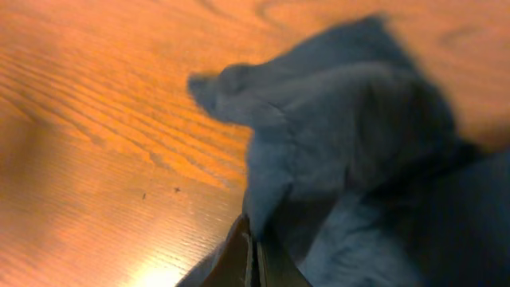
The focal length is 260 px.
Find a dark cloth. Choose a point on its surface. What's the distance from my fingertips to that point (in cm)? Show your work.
Where the fingertips would meet: at (252, 237), depth ≈ 9.5 cm
Dark cloth: at (346, 114), depth ≈ 27.8 cm
Ahead = object depth − fingertip depth = 27.8 − 9.5 = 18.3 cm
Right of the fingertips ≈ 10.1 cm
Down from the fingertips ≈ -6.5 cm
Total distance = √(ahead² + right² + down²) = √(18.3² + 10.1² + (-6.5)²) = 21.9 cm
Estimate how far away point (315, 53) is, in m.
0.316
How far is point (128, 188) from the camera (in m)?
0.288
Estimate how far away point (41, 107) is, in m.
0.328
